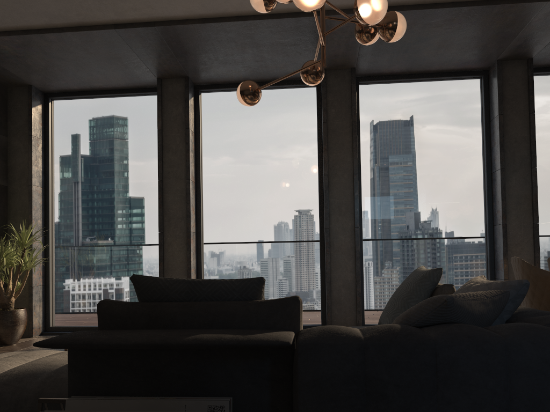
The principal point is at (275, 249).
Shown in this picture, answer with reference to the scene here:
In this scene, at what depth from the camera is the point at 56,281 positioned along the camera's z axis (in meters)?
5.88

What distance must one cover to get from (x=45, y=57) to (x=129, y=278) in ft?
8.46

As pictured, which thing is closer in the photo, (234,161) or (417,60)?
(417,60)

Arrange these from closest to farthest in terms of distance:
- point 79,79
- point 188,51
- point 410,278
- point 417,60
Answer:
point 410,278, point 188,51, point 417,60, point 79,79

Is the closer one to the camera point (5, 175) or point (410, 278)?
point (410, 278)

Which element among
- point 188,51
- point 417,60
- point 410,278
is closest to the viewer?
point 410,278

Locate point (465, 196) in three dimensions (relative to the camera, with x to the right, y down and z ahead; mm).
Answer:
(2197, -616, 5473)

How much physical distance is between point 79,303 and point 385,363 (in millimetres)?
5195

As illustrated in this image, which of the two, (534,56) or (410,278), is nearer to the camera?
(410,278)

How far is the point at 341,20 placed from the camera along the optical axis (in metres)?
3.05

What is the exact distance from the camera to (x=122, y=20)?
431 cm

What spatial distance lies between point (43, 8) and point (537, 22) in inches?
175

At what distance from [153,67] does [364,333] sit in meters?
4.65

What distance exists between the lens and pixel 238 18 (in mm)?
4270

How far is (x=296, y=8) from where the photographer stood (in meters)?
4.16

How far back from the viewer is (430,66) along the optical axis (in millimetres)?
5331

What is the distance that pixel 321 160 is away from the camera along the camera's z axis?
5591 mm

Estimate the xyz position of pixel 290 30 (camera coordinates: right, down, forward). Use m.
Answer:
(0.14, -2.06, 4.45)

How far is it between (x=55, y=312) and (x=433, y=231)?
4.67m

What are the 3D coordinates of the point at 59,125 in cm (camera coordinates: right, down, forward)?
(-270, -156, 594)

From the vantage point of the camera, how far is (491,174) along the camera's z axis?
5.41 metres

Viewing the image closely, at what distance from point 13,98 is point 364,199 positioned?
4.39 metres

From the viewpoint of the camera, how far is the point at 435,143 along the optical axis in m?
5.52
